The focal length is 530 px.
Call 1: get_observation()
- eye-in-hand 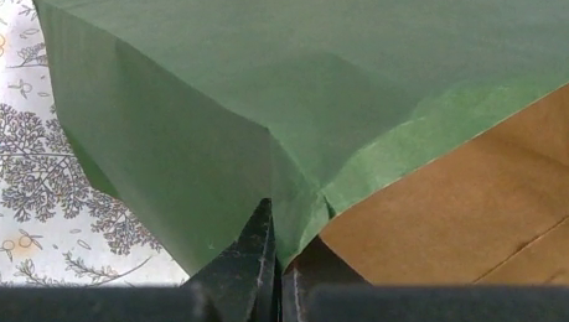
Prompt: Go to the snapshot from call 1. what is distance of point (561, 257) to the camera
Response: 22 cm.

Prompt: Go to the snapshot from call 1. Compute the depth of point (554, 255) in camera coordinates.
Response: 23 cm.

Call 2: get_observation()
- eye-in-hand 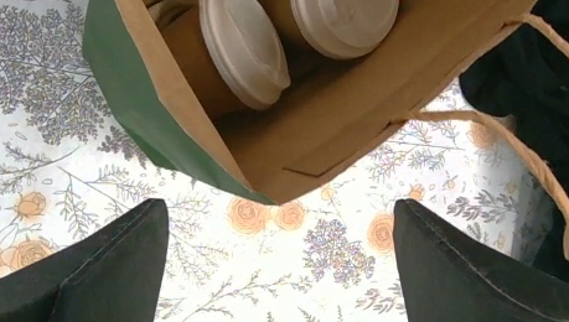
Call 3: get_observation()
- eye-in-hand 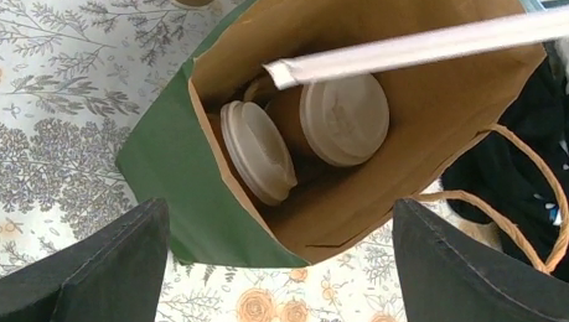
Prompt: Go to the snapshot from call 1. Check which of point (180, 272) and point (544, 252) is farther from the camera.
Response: Point (180, 272).

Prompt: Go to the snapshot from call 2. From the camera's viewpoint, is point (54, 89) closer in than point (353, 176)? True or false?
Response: True.

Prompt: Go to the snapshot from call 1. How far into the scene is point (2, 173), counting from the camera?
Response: 32 cm.

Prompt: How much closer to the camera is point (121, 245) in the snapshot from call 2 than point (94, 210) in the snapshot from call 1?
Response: 23 cm.

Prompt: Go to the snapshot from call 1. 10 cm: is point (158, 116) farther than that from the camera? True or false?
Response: True.

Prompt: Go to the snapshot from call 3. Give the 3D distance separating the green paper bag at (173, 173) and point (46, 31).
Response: 24 cm.

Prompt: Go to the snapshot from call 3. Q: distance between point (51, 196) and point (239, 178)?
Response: 17 cm.

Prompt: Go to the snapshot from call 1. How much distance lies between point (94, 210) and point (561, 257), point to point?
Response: 26 cm.

